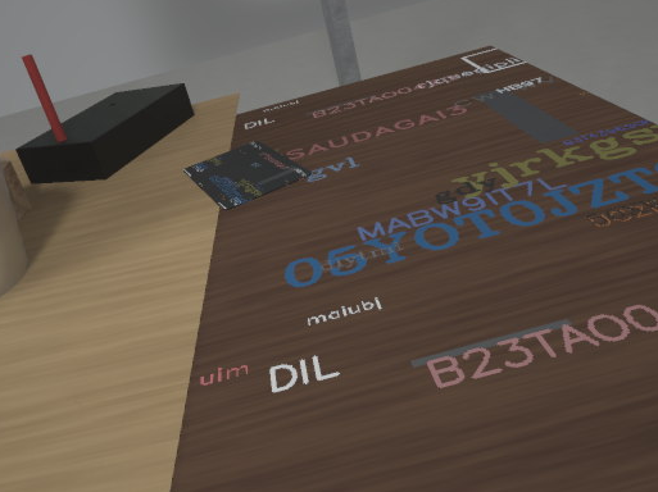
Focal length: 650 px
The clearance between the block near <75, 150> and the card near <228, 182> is 0.060 m.
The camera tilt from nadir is 61 degrees.
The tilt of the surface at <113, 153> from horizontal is 90 degrees.
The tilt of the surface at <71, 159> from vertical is 0 degrees.
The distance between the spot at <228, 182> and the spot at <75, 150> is 0.128 m.
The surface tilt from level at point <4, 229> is 81 degrees.
